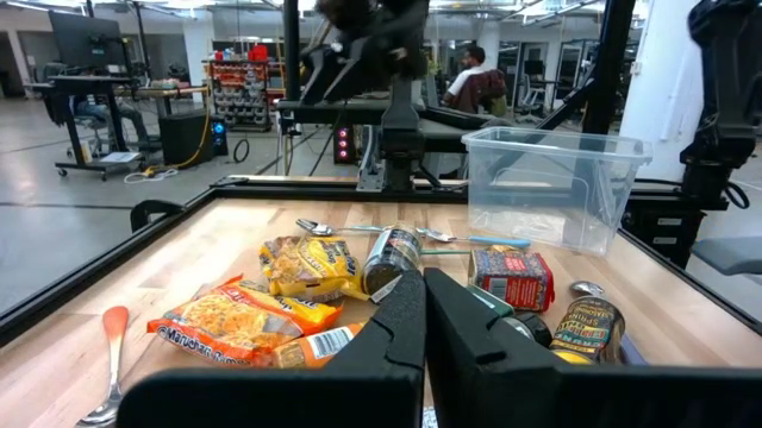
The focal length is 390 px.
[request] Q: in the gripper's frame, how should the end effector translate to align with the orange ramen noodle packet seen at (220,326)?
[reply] 151 millimeters left / 145 millimeters down
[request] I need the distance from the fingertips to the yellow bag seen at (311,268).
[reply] 316 millimeters
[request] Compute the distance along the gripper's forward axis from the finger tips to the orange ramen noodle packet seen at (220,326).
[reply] 180 millimeters
